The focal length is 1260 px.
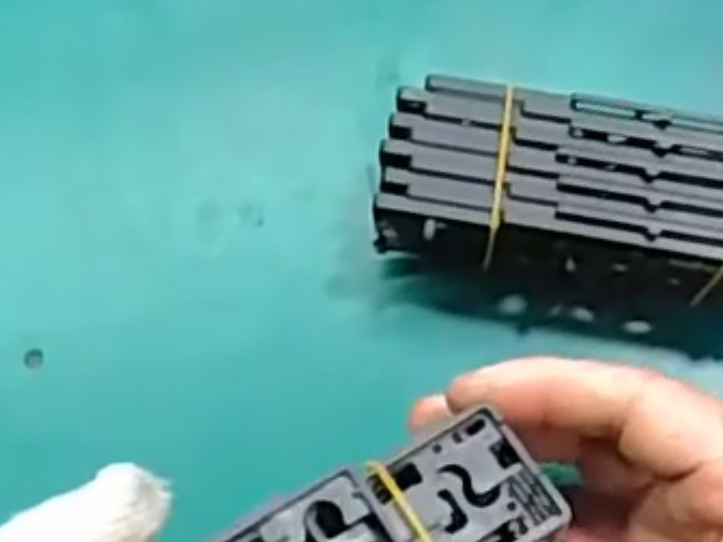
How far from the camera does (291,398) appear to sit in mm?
359

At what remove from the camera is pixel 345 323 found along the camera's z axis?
1.212ft

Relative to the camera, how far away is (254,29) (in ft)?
1.343

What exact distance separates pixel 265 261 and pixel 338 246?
0.88 inches

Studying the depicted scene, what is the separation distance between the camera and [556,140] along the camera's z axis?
1.114ft

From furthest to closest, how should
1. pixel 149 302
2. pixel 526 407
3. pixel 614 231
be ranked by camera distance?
pixel 149 302 → pixel 614 231 → pixel 526 407

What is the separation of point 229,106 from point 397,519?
0.167 m

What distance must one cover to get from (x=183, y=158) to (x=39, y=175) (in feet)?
0.147

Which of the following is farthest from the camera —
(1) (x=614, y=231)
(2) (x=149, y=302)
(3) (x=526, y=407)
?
(2) (x=149, y=302)

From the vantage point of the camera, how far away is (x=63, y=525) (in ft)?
0.866

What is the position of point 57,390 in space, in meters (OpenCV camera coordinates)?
(-0.087, 0.034, 0.369)

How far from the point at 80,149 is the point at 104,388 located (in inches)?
3.14

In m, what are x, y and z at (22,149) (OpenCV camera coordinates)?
(-0.106, -0.038, 0.400)

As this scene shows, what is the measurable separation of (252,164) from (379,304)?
6.1 centimetres

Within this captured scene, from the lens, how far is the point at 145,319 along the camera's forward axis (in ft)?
1.230

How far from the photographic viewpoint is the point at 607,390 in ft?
0.964

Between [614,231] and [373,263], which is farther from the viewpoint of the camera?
[373,263]

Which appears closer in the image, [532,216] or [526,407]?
[526,407]

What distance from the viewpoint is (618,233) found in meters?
0.329

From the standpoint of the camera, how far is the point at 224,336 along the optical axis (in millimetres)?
371

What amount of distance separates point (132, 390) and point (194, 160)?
76mm

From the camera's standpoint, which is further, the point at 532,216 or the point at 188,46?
the point at 188,46

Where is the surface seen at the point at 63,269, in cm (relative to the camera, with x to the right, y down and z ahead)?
(-8.9, 0.0, 38.4)
